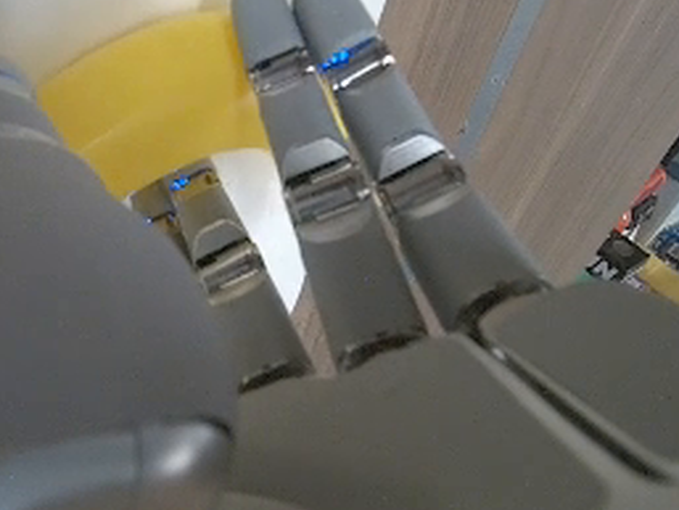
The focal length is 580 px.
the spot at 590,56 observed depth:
37.1 cm
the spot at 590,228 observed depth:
55.9 cm
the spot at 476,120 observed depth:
33.4 cm
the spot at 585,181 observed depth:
48.3 cm
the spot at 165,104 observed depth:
13.0 cm
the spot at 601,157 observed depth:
47.5 cm
